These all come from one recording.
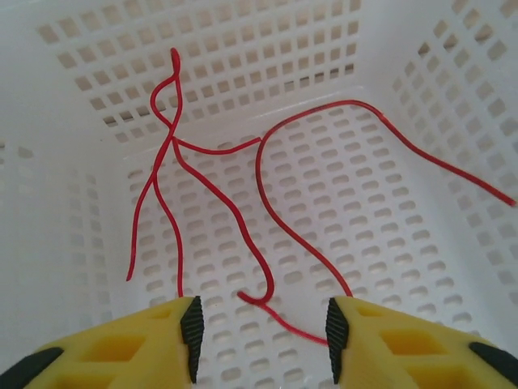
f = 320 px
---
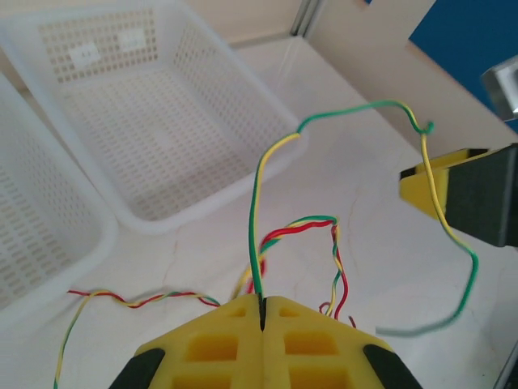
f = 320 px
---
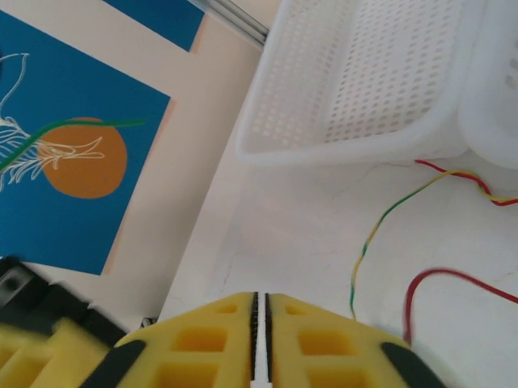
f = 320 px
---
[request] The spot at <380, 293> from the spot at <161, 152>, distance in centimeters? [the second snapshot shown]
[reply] 37.7
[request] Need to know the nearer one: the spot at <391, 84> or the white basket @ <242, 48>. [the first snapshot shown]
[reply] white basket @ <242, 48>
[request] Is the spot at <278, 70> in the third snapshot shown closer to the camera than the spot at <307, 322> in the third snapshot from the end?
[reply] no
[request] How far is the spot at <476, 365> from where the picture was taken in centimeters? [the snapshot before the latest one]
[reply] 43.8
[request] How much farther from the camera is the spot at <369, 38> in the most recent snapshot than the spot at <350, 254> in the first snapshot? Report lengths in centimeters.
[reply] 22.4
